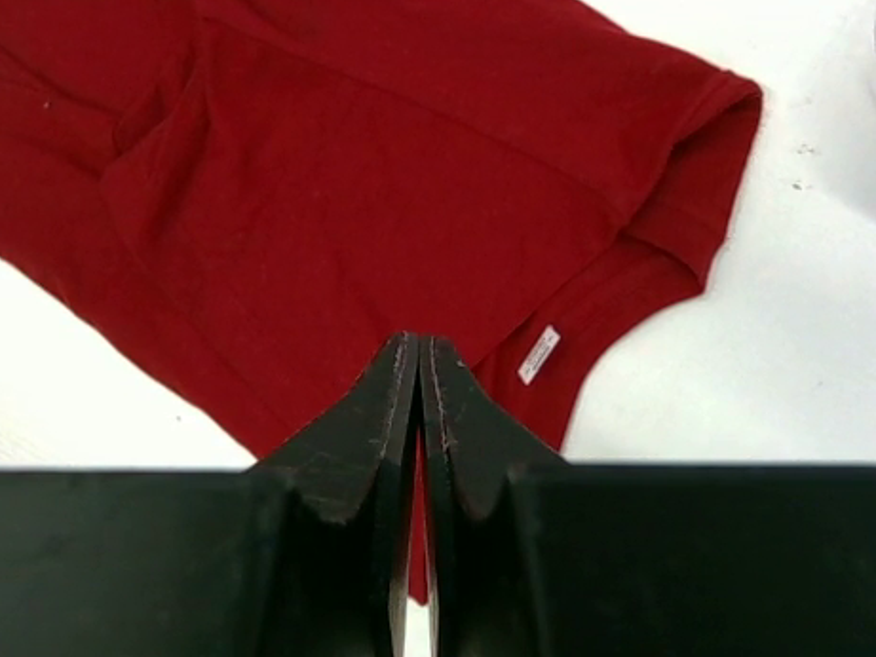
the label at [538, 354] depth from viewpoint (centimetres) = 33.1
